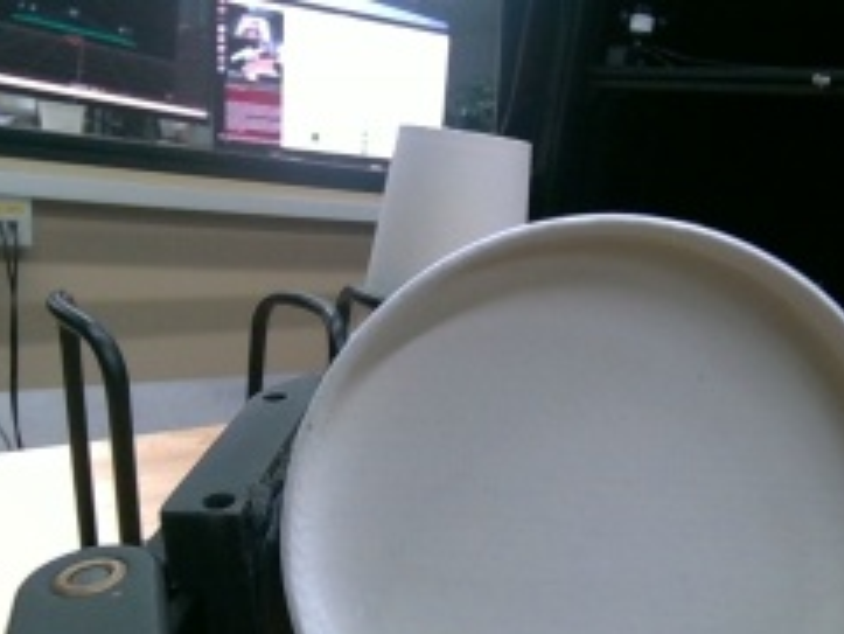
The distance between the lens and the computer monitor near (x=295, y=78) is 1964 mm.
